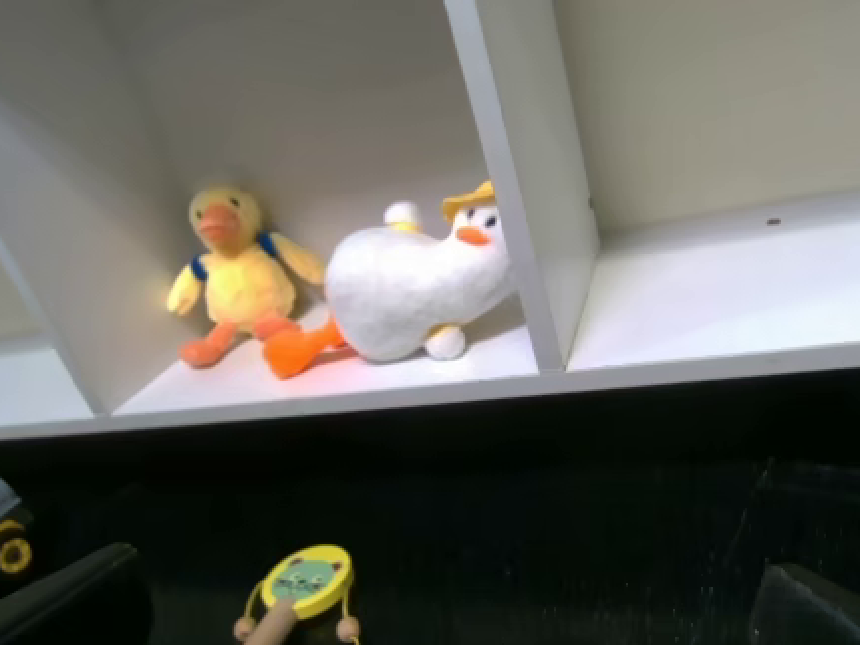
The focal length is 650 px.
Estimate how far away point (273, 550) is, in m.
0.40
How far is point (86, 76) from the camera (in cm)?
45.4
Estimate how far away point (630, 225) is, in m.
0.47
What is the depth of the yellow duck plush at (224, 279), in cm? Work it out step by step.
Real size ≈ 8.9 cm
Edges: (182, 269), (295, 296)
Size in the image = √((295 - 182)² + (296 - 269)²) = 116 px
Depth = focal length · real size / size in the image = 650 · 8.9 / 116 = 49.9 cm
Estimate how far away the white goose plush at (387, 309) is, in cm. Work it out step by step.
Real size ≈ 7.6 cm
Edges: (367, 228), (400, 357)
Size in the image = √((400 - 367)² + (357 - 228)²) = 133 px
Depth = focal length · real size / size in the image = 650 · 7.6 / 133 = 37.1 cm
